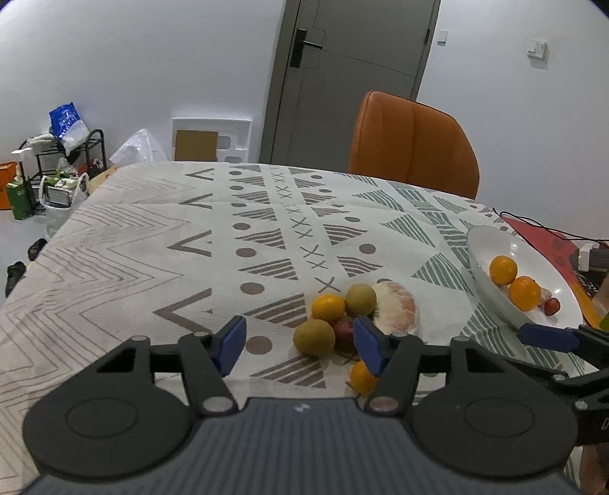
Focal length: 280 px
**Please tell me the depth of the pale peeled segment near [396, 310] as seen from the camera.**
21.5 centimetres

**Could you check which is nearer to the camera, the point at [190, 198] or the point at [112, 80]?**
the point at [190, 198]

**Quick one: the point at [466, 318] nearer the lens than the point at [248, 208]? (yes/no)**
yes

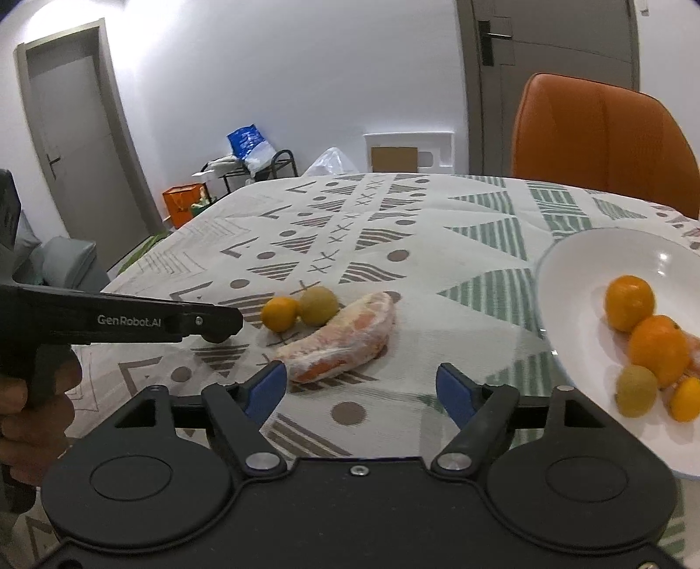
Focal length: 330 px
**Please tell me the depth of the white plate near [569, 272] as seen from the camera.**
18.6 centimetres

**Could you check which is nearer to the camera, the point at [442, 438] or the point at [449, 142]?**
the point at [442, 438]

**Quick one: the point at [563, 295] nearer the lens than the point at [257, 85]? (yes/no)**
yes

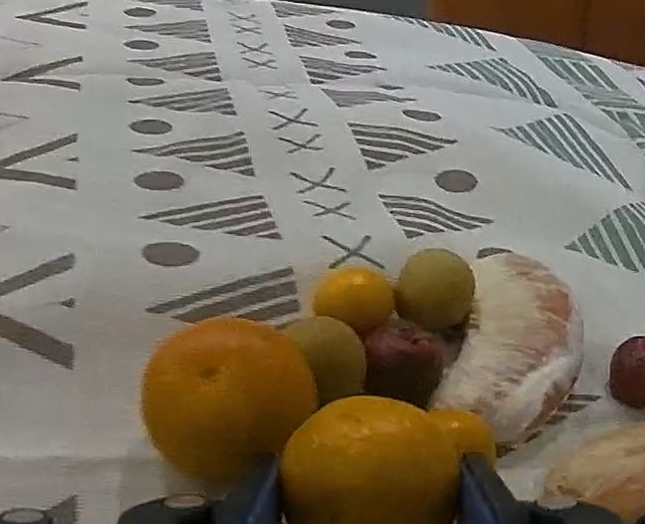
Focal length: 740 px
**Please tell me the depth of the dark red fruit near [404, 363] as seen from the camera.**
21.0 centimetres

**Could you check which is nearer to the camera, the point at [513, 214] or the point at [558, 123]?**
the point at [513, 214]

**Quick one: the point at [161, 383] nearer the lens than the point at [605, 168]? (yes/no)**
yes

